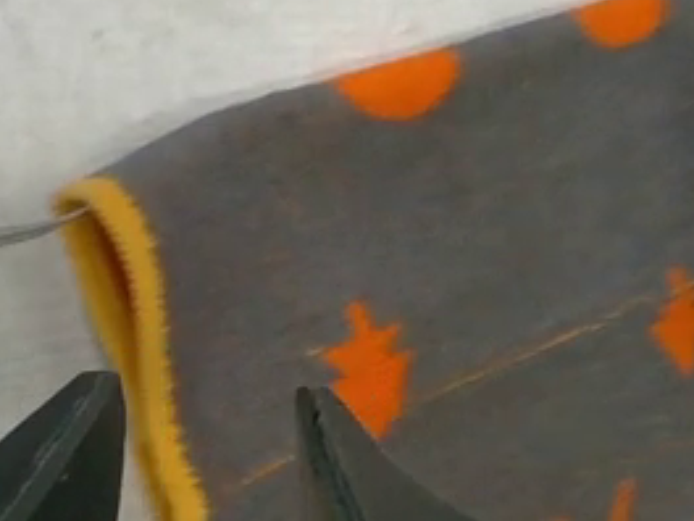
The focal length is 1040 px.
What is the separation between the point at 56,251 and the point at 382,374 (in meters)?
0.094

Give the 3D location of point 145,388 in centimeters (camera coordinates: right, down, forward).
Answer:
(-4.9, 3.1, 24.5)

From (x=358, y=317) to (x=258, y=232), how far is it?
36 mm

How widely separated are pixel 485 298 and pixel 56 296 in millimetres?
122

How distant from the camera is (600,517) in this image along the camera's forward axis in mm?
326

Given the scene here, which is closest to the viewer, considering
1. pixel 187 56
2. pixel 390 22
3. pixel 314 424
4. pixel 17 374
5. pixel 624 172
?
pixel 314 424

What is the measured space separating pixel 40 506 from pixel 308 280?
17.7cm

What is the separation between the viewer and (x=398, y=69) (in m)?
0.281

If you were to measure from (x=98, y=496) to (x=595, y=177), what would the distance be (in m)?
0.225

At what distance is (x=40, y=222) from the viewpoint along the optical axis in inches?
9.28

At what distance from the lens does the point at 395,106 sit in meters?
0.283

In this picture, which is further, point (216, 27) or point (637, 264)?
point (637, 264)

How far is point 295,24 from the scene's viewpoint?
0.884ft

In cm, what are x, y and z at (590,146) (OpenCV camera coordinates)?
(7.2, -3.4, 32.0)

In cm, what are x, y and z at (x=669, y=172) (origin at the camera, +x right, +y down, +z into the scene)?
(10.1, -2.8, 33.9)

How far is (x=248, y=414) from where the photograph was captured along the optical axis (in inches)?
10.25

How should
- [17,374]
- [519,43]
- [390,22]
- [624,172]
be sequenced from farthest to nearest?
[624,172] > [519,43] > [390,22] > [17,374]

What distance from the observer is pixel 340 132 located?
10.80 inches

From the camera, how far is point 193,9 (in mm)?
255

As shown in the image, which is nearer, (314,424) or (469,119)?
(314,424)

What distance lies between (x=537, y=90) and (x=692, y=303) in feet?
0.303

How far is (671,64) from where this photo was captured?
33.9cm

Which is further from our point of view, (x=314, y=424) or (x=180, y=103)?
(x=180, y=103)
